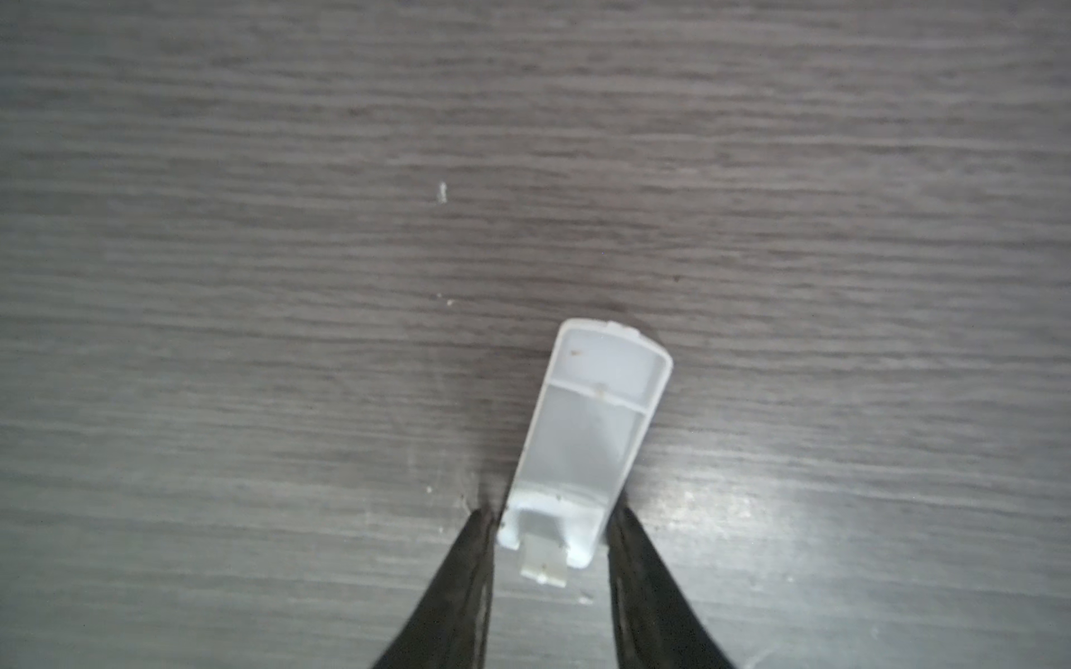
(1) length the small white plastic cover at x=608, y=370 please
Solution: Somewhere around 2.5 inches.
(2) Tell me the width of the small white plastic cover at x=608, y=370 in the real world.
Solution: About 1.0 inches across.
